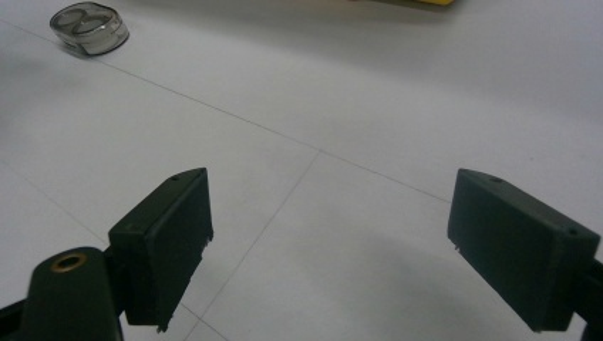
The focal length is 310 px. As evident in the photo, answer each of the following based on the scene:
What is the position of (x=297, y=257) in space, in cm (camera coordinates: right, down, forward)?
(-0.1, 3.7, 12.9)

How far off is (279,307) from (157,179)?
93 mm

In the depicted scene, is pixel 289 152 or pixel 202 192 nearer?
pixel 202 192

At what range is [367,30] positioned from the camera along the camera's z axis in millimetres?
214

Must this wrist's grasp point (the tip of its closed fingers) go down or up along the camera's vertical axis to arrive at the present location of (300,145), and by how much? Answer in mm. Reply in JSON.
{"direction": "up", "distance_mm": 19}

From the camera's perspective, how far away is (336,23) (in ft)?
0.733

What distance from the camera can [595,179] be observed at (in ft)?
0.438

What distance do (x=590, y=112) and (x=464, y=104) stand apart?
0.191 ft

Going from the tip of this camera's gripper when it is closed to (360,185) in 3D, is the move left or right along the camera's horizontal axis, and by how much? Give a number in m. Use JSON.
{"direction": "right", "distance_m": 0.019}

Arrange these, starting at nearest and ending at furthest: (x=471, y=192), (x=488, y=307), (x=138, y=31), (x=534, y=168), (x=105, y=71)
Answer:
(x=471, y=192), (x=488, y=307), (x=534, y=168), (x=105, y=71), (x=138, y=31)

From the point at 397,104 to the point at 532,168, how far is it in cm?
7.1

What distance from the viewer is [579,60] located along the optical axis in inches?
6.88

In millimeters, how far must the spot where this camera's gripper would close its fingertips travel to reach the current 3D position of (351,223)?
31

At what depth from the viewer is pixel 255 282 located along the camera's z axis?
0.126 metres

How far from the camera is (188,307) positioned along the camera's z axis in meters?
0.123

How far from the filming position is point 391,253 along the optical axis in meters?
0.126

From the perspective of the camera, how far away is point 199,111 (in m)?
0.188

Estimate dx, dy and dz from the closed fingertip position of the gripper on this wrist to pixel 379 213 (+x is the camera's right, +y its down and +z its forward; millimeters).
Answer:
(26, 13, 24)

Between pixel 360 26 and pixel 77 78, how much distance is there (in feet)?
0.684

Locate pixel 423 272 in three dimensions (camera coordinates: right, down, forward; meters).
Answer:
(0.048, 0.040, 0.120)

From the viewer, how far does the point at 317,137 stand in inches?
6.51

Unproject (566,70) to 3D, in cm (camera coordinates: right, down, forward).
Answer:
(14.9, -5.6, 17.2)

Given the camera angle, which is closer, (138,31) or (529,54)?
(529,54)

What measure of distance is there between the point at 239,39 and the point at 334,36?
7.0 cm

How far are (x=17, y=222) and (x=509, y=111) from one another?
0.853ft

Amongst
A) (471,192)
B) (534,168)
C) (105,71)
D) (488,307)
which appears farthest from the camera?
(105,71)

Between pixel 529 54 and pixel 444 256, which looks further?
pixel 529 54
